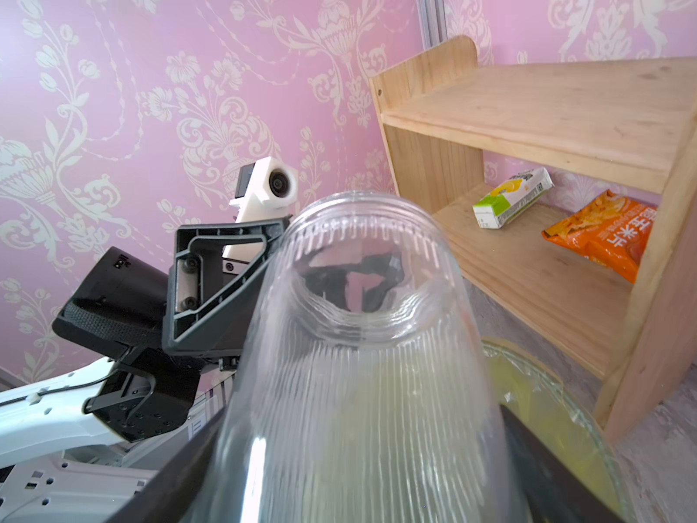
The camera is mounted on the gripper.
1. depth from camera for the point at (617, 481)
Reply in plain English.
Roughly 7.9 in from the viewpoint.
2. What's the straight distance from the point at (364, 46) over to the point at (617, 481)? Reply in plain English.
I get 26.7 in.
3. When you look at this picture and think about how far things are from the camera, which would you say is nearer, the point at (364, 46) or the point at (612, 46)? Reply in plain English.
The point at (612, 46) is the nearer one.
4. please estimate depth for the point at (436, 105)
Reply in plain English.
I'd say 16.0 in.
